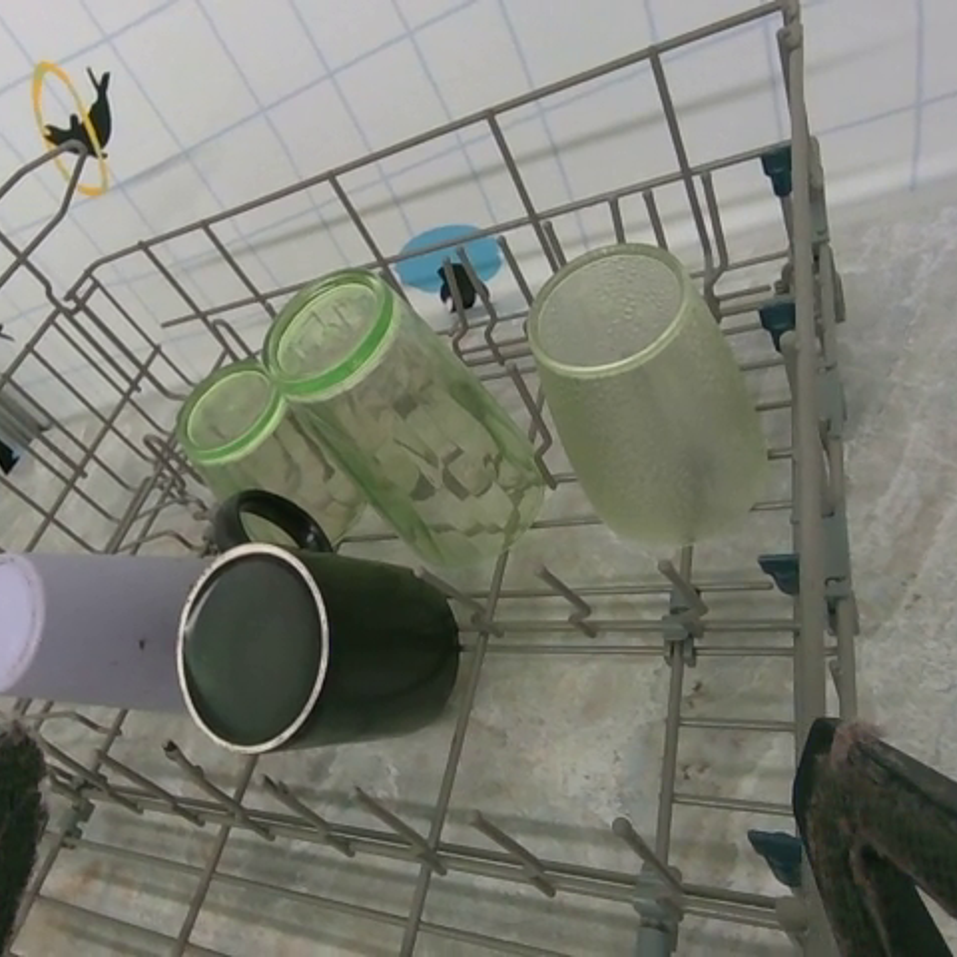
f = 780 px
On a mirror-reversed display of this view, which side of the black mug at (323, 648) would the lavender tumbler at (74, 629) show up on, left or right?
right

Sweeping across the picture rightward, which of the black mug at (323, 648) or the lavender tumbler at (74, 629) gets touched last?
the black mug

